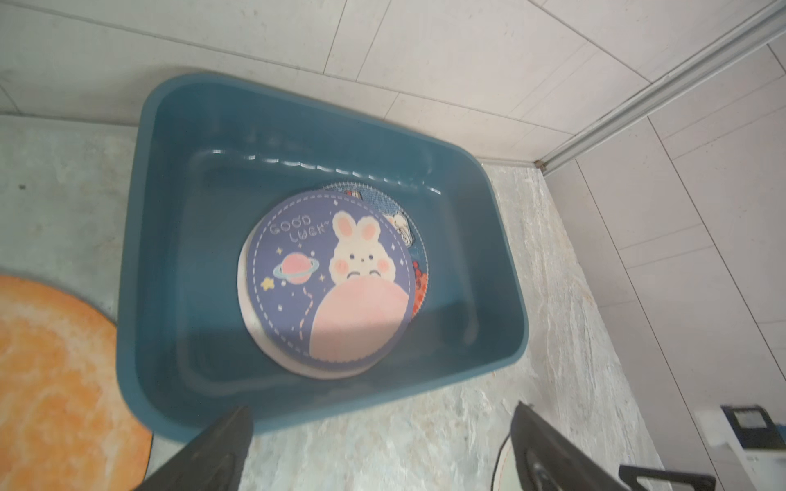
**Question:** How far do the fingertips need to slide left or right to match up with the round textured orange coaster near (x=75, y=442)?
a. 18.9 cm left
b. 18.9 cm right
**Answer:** a.

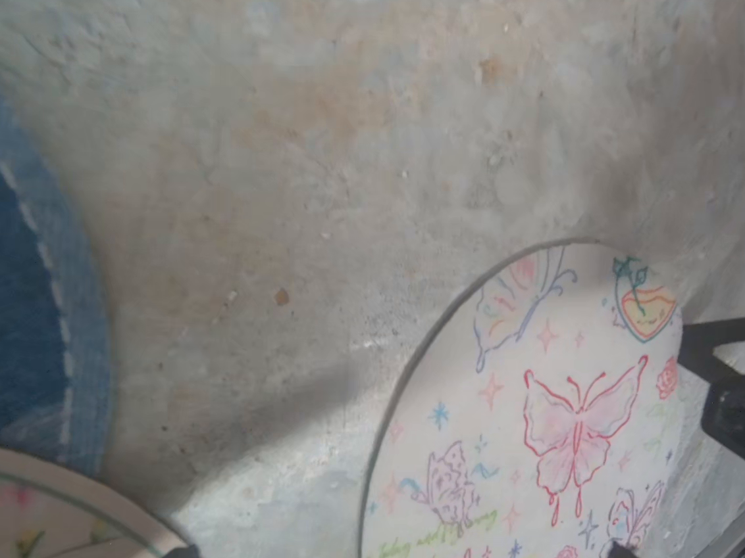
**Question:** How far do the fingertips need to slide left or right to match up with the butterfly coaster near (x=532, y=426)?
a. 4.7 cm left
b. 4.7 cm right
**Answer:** b.

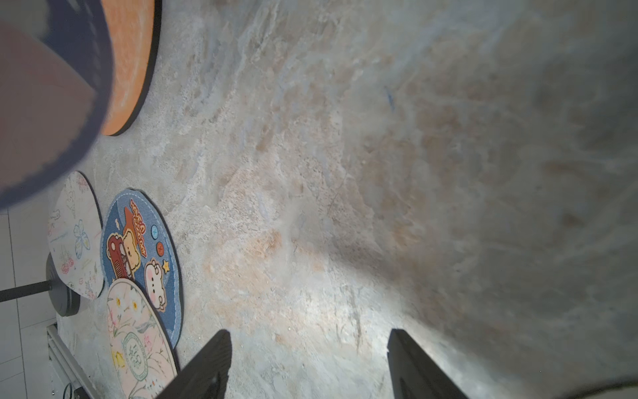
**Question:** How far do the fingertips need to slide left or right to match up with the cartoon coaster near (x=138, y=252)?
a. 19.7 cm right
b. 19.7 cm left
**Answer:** b.

